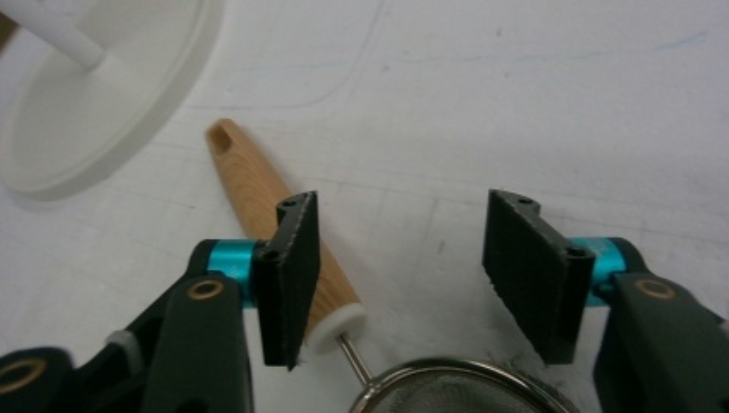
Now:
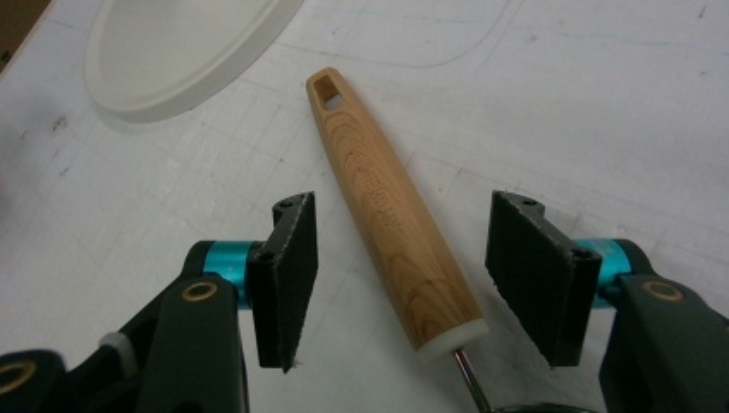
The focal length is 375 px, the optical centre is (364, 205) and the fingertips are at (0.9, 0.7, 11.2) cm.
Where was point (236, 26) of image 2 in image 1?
[141, 96]
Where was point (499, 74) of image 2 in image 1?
[364, 100]
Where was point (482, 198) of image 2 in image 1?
[361, 204]
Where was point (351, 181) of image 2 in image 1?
[242, 211]
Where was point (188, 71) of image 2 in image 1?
[99, 143]
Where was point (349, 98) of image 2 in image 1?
[239, 141]
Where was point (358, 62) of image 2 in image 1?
[251, 110]
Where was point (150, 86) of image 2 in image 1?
[63, 163]
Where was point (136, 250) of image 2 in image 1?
[55, 323]
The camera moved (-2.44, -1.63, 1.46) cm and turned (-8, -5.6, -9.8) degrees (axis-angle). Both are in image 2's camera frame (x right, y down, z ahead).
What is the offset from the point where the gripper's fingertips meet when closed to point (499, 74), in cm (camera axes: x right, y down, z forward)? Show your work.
Same point in image 1: (364, 100)
Lens distortion: small
With the camera's turn undone = (364, 100) rotated by (8, 5.6, 9.8) degrees = (425, 45)
Parallax in x = 425 − 499 = -74 px
Pixels from centre = 425 − 364 = 61 px
Depth = (focal length × move right − pixels from centre × move ahead) / parallax = (375 × (-2.44) − 61 × 1.46) / (-74) = (-915 − 89.06) / (-74) = -1004.06 / (-74) = 13.6 cm
Right of the camera = (x − centre x) × depth / focal length = (499 − 364) × 13.6 / 375 = 4.9 cm
Down from the camera = (y − centre y) × depth / focal length = (74 − 205) × 13.6 / 375 = -4.8 cm
Offset = (right, down, depth) − fingertips = (4.9, -4.8, 13.6) − (0.9, 0.7, 11.2) = (4.0, -5.5, 2.4) cm
If I closed now, would that point be between the fingertips? no
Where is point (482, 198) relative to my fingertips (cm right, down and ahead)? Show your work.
Same point in image 1: (361, 204)
Lens distortion: small
With the camera's turn undone = (361, 204) rotated by (8, 5.6, 9.8) degrees = (403, 154)
Parallax in x = 403 − 482 = -79 px
Pixels from centre = 403 − 364 = 39 px
Depth = (focal length × move right − pixels from centre × move ahead) / parallax = (375 × (-2.44) − 39 × 1.46) / (-79) = (-915 − 56.94) / (-79) = -971.94 / (-79) = 12.3 cm
Right of the camera = (x − centre x) × depth / focal length = (482 − 364) × 12.3 / 375 = 3.9 cm
Down from the camera = (y − centre y) × depth / focal length = (198 − 205) × 12.3 / 375 = -0.2 cm
Offset = (right, down, depth) − fingertips = (3.9, -0.2, 12.3) − (0.9, 0.7, 11.2) = (3.0, -0.9, 1.1) cm
If I closed now, would that point be between the fingertips? maybe
